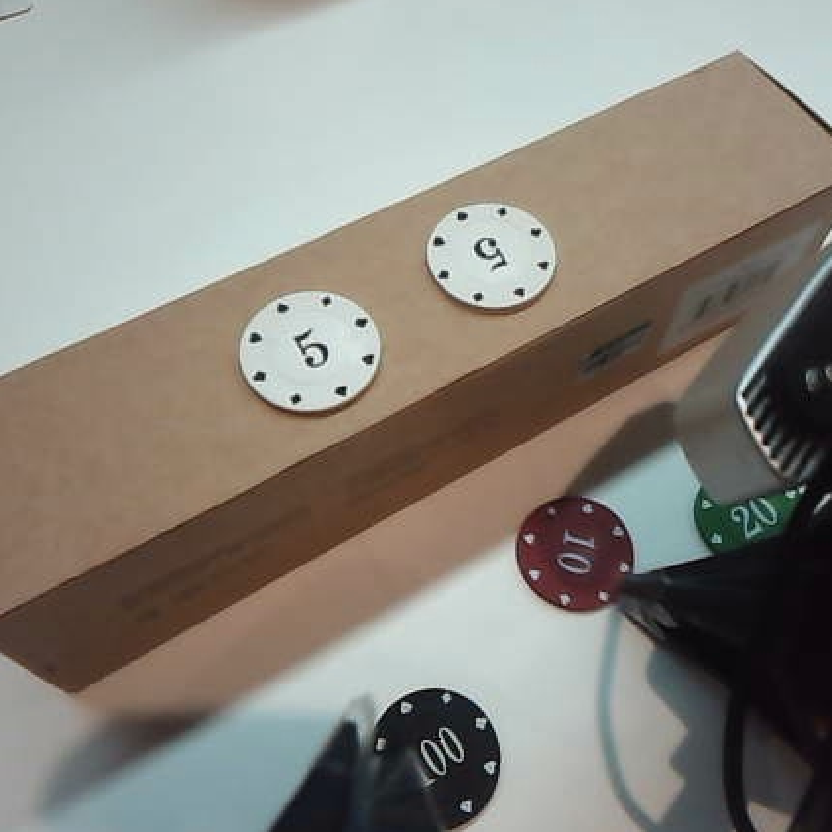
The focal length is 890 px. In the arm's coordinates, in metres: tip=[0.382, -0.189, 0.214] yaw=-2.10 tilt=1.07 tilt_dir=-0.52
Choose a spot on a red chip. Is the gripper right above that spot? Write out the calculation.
Red chip: pixel (575, 547)
Where the gripper would land: below the picture
Error right in the picture ≈ 0.047 m
Error up in the picture ≈ 0.100 m
Picture right, in the arm's axes = (cos(yaw), sin(yaw)) = (cos(-2.10), sin(-2.10)) = (-0.505, -0.863)
Picture up, in the arm's axes = (-sin(yaw), cos(yaw)) = (0.863, -0.505)
Move = error right · picture right + error up · picture up = 0.047 · (-0.505, -0.863) + 0.100 · (0.863, -0.505) = (0.063, -0.091) m
New position = tip + move = (0.382, -0.189) + (0.063, -0.091) = (0.445, -0.280) m
Distance to move = √(0.063² + (-0.091)²) = 0.111 m
Lined up (within 0.02 m)? 0.111 ≥ 0.02, so no
